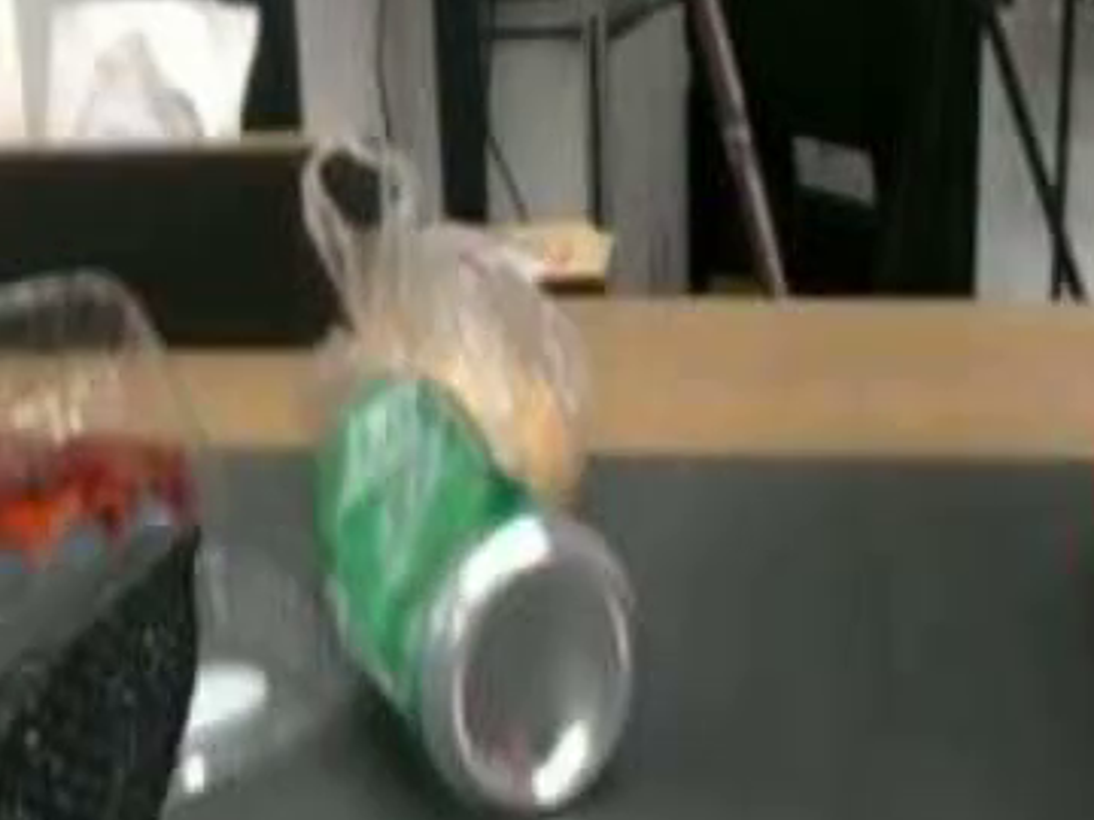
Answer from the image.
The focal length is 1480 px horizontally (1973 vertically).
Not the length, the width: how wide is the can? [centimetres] Roughly 5.7 centimetres.
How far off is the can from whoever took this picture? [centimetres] Roughly 33.8 centimetres.
